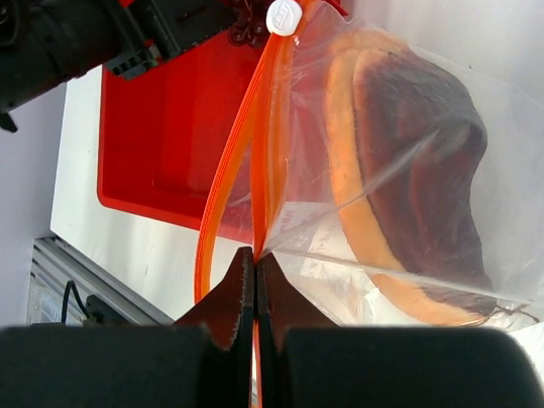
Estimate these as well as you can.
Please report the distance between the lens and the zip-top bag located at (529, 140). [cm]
Somewhere near 30.1 cm.
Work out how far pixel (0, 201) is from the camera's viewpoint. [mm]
That's 681 mm.
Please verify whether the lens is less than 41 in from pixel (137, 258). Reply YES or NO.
YES
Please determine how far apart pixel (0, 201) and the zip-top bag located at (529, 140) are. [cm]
It comes to 77.7 cm.
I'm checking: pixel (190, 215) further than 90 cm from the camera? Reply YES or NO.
NO
